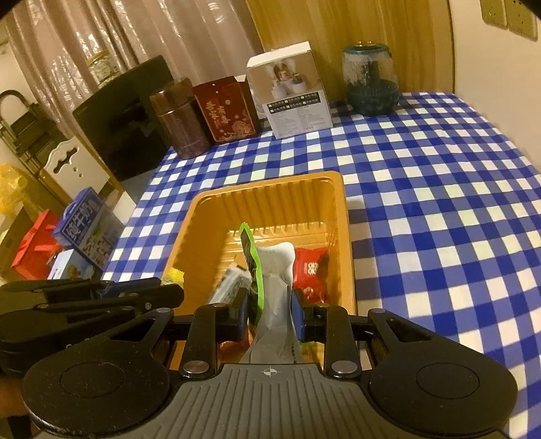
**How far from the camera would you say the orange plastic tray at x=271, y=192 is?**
The depth is 34.1 cm.

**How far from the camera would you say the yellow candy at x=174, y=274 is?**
The depth is 20.1 cm.

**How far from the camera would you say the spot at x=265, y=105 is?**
The depth is 48.4 cm.

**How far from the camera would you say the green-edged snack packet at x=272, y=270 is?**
The depth is 14.4 cm.

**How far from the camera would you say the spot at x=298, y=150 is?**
The depth is 49.0 cm.

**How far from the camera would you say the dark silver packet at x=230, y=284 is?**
The depth is 29.9 cm.

